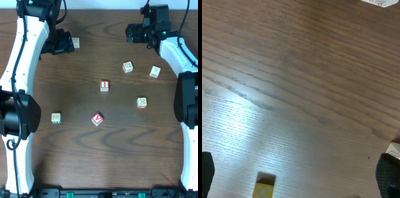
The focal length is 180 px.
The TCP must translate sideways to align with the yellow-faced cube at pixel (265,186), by 4.4 cm left.
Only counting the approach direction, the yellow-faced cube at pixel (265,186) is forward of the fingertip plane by 12.4 cm.
